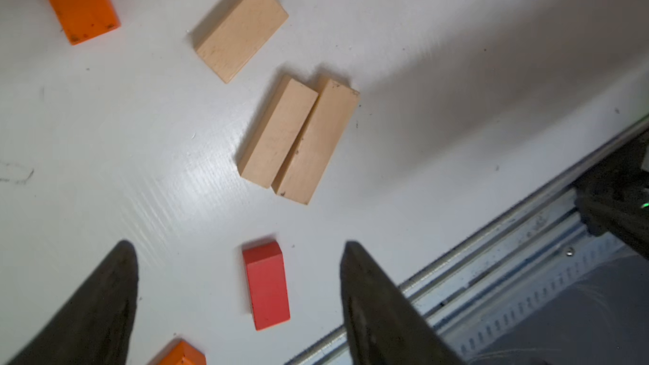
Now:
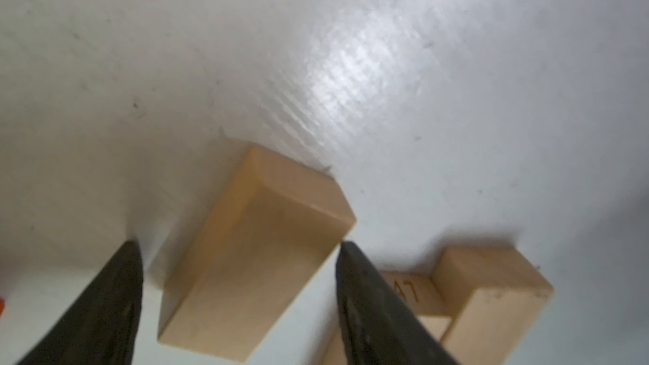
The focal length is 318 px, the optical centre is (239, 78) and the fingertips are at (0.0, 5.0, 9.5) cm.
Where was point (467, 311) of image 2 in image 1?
[325, 90]
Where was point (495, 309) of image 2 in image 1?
[336, 92]
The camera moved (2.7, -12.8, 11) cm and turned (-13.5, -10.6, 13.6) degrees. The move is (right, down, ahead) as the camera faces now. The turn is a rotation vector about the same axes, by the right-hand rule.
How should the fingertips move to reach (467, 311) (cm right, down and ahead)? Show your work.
In image 1: (325, 90)
Lens distortion: small
With the camera's turn undone = (325, 90) rotated by (13.5, 10.6, -13.6) degrees = (386, -18)
Parallax in y = -18 - 311 = -329 px
Pixels from centre = -18 - 78 = -96 px
Depth = (focal length * move down - pixels from centre * move ahead) / parallax = (318 * (-12.8) - (-96) * 11) / (-329) = (-4070.4 - (-1056)) / (-329) = -3014.4 / (-329) = 9.2 cm
Right of the camera: about 6.6 cm
Down from the camera: about 6.3 cm
Offset = (right, down, depth) - fingertips = (6.6, 6.3, 9.2) - (0.0, 5.0, 9.5) = (6.6, 1.3, -0.3) cm
Is that point where the fingertips would close? no
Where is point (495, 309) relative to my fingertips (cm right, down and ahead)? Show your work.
In image 1: (336, 92)
Lens distortion: small
With the camera's turn undone = (336, 92) rotated by (13.5, 10.6, -13.6) degrees = (400, -19)
Parallax in y = -19 - 309 = -328 px
Pixels from centre = -19 - 78 = -97 px
Depth = (focal length * move down - pixels from centre * move ahead) / parallax = (318 * (-12.8) - (-97) * 11) / (-328) = (-4070.4 - (-1067)) / (-328) = -3003.4 / (-328) = 9.2 cm
Right of the camera: about 7.4 cm
Down from the camera: about 6.2 cm
Offset = (right, down, depth) - fingertips = (7.4, 6.2, 9.2) - (0.0, 5.0, 9.5) = (7.4, 1.2, -0.3) cm
Is that point where the fingertips would close? no
